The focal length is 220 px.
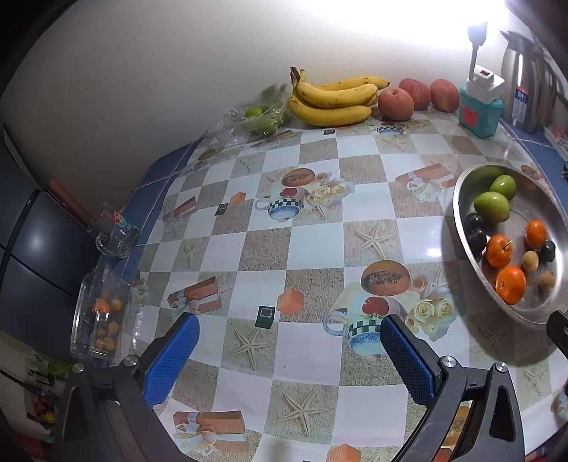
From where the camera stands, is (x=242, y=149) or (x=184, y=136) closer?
(x=242, y=149)

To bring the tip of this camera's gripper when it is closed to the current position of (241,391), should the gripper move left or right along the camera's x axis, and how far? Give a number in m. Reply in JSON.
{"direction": "left", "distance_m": 0.049}

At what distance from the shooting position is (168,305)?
28.6 centimetres

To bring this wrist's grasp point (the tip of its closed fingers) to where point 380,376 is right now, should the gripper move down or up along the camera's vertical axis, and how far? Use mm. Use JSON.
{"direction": "down", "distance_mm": 83}

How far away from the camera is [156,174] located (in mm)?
566

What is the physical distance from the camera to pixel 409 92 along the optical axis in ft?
1.02

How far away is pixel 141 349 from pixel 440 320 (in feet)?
1.32

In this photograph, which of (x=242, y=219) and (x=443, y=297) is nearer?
(x=443, y=297)

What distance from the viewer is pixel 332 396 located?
169 mm

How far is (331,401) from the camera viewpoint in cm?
16.6

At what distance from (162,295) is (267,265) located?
0.19 m

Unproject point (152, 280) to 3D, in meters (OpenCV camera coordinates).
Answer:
(-0.236, 0.053, 0.326)

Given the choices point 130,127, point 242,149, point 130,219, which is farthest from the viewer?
point 130,127

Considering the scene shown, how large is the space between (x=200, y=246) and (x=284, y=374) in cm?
22.9

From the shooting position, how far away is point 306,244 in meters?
0.26

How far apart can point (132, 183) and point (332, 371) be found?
101.6 cm

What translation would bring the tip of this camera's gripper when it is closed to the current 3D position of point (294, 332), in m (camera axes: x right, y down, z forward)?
(0.007, 0.050, 0.083)

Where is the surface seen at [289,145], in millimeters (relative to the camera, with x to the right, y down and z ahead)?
(3, -200, 381)

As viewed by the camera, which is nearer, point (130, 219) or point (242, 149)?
point (242, 149)

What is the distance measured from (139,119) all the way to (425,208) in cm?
81.7

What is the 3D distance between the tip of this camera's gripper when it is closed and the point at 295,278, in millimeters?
116

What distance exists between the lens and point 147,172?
2.040ft

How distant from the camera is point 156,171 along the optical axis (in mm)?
582

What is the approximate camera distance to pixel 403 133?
30.9 cm

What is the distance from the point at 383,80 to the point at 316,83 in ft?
0.54

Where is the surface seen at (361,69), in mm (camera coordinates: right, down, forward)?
(169, -415, 349)

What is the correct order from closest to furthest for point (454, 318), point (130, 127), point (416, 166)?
point (454, 318) < point (416, 166) < point (130, 127)
